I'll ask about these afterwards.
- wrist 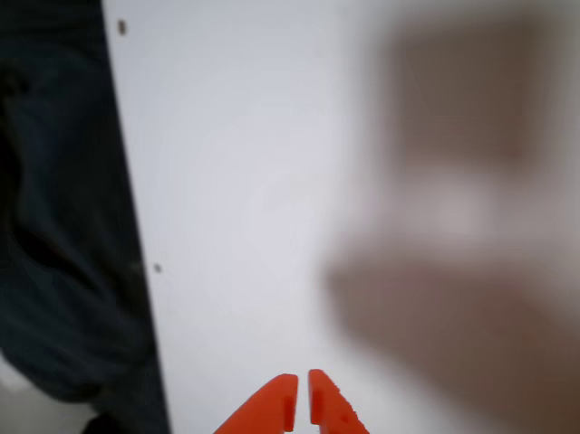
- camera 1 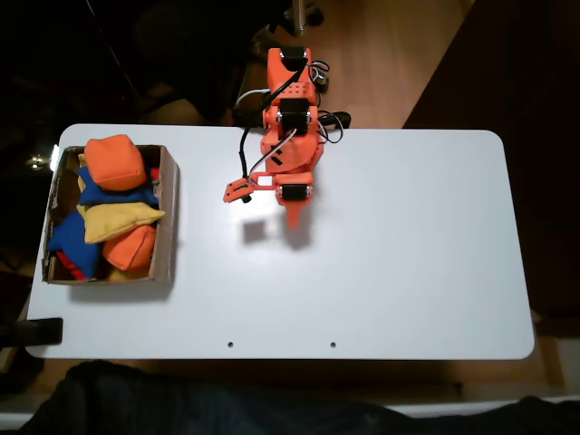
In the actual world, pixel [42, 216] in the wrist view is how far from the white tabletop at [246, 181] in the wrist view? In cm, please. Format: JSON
{"answer_cm": 28.9}
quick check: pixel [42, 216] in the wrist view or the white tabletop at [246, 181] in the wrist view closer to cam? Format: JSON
{"answer": "white tabletop at [246, 181] in the wrist view"}
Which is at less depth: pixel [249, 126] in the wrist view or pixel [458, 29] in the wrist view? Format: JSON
{"answer": "pixel [458, 29] in the wrist view"}
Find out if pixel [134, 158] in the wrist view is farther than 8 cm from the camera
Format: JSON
{"answer": true}
